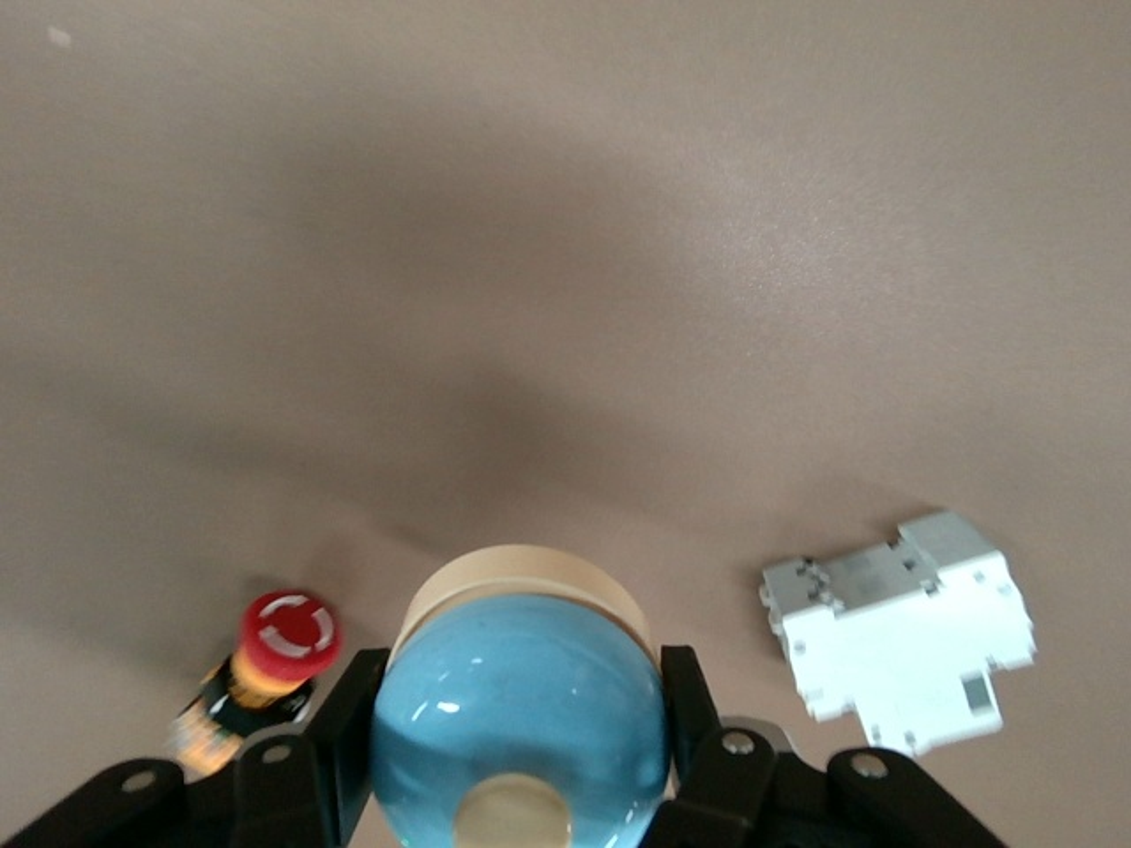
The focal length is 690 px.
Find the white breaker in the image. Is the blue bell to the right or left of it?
Left.
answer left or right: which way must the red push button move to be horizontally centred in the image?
Right.
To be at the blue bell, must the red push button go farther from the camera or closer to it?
Closer.
